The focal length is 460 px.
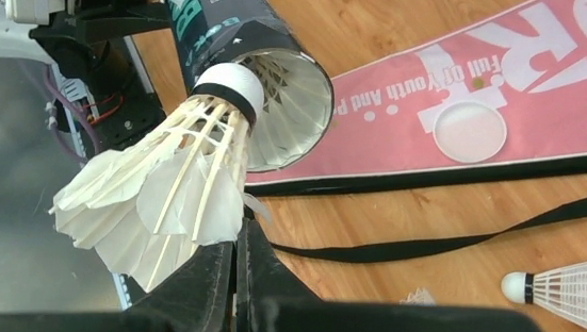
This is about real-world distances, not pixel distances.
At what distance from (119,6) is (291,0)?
0.966ft

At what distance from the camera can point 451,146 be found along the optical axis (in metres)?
0.477

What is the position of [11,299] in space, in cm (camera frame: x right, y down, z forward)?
(-34.2, 16.2, 50.9)

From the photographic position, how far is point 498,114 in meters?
0.476

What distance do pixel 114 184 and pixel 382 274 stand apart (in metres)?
0.366

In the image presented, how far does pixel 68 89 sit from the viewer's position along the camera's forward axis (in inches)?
24.26

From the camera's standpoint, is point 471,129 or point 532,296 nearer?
point 532,296

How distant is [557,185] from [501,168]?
0.168 ft

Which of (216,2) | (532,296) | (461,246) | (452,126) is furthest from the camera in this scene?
(452,126)

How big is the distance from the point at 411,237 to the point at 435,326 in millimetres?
444

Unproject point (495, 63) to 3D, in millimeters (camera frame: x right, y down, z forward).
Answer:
(204, -105, 498)

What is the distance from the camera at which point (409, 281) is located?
44.6 centimetres

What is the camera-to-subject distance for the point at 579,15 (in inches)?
20.29

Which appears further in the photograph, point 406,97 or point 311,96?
point 406,97

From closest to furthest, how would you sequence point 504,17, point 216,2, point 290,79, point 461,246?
point 290,79
point 216,2
point 461,246
point 504,17

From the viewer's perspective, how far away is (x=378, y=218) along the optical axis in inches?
18.76

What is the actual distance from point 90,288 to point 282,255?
0.747 feet

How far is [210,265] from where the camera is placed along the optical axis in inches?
3.93

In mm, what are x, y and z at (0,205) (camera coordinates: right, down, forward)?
(-394, 54, 567)

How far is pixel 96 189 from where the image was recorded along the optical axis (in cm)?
12.7

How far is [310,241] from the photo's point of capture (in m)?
0.479

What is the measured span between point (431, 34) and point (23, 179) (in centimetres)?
55.0

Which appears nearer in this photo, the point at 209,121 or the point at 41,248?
the point at 209,121
